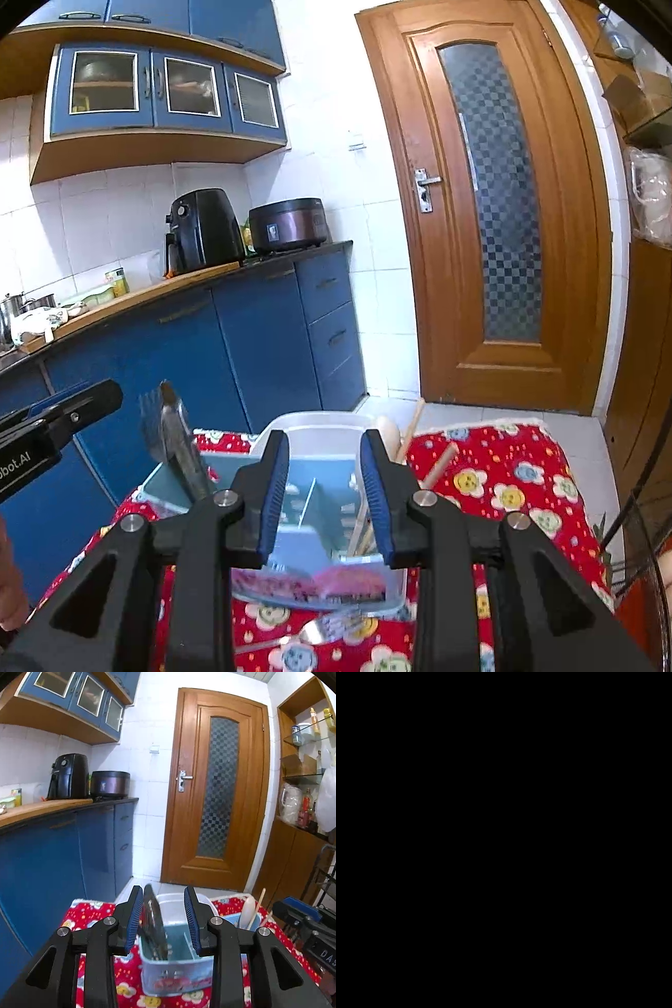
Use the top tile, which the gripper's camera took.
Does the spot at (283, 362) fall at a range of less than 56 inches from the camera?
yes
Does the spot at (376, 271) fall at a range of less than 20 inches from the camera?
no
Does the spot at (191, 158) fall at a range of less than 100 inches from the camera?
yes
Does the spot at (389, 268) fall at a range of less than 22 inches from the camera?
no
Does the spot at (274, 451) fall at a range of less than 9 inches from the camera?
yes
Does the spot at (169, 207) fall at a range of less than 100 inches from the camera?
yes
